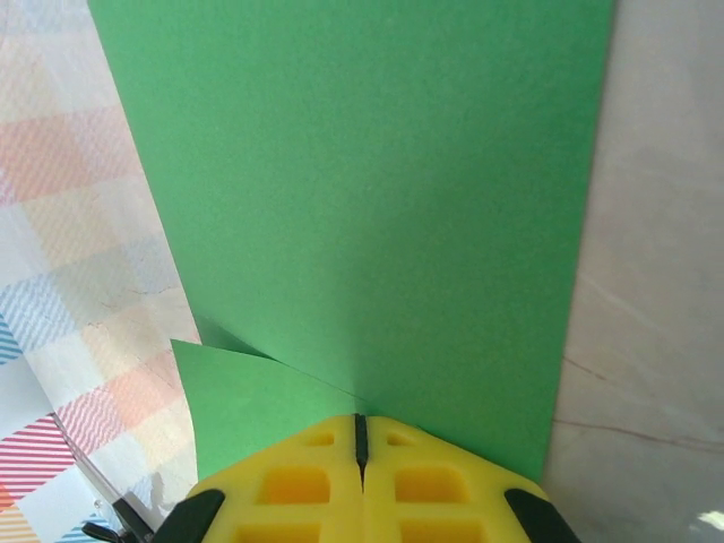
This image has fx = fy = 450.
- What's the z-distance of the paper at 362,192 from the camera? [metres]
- ~0.069 m
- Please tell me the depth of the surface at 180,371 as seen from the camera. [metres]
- ~0.126 m
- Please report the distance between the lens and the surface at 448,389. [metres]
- ~0.074 m
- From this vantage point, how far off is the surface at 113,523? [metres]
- ~0.498 m
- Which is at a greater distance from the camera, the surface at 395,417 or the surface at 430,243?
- The surface at 395,417
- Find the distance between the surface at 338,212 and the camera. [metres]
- ~0.074 m
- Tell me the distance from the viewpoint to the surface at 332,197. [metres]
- ~0.073 m
